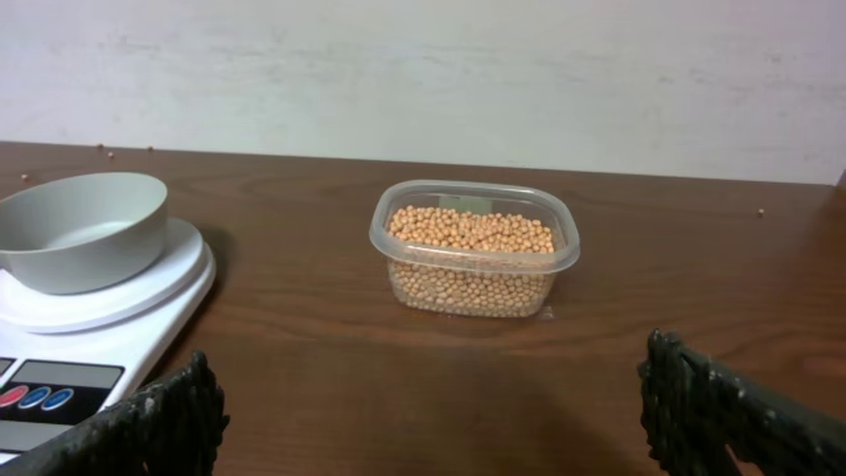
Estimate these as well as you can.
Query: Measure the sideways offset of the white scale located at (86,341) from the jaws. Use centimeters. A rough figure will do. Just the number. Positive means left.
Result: 22
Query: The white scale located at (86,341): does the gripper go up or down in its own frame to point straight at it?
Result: down
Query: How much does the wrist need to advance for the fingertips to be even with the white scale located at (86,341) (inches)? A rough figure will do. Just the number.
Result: 6
